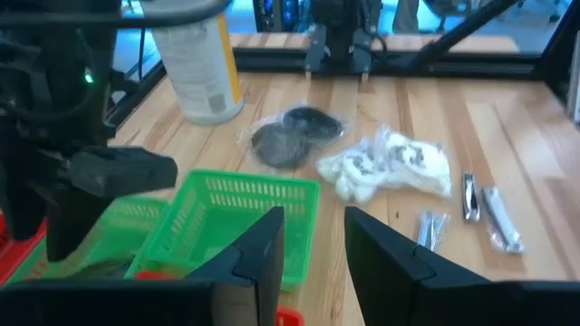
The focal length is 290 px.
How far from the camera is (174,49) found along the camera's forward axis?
15.86 inches

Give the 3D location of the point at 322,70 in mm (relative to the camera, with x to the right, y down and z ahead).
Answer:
(57, -179, 549)

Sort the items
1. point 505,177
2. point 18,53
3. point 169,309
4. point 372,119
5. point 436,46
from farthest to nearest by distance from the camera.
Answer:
point 436,46, point 372,119, point 505,177, point 18,53, point 169,309

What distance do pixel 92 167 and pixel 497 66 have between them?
630 mm

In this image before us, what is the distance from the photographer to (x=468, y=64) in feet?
1.745

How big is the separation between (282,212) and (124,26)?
0.519ft

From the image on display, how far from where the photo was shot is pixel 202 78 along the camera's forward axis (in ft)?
1.427

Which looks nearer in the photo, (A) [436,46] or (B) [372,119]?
(B) [372,119]

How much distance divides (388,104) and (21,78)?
460mm

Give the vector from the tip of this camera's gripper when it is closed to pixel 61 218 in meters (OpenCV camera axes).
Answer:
(-0.160, 0.015, 0.080)

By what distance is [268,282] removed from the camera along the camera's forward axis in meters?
0.069

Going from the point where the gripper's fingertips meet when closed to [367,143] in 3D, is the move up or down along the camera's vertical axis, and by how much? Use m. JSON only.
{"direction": "up", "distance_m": 0.050}

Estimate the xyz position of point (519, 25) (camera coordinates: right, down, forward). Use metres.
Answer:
(1.887, -1.161, 2.405)

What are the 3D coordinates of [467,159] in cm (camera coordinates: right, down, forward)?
(23.8, -0.8, 39.6)

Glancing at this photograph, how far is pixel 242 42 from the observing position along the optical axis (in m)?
0.696

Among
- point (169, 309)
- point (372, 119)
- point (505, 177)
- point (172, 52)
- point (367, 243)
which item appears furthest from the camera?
point (372, 119)

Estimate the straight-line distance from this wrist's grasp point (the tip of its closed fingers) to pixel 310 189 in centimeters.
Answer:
21.1

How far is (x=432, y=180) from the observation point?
1.147 ft

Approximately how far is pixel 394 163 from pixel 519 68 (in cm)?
35.6

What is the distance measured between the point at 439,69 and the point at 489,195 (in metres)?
0.284

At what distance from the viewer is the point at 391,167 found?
0.363 meters

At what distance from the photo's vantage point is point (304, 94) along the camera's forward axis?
53.2 cm

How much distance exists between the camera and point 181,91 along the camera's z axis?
0.451 metres

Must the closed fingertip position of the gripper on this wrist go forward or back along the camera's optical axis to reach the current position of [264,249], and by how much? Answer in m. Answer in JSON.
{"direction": "back", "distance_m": 0.039}

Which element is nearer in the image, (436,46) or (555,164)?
(555,164)

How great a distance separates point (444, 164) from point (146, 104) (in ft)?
1.671

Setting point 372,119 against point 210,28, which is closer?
point 210,28
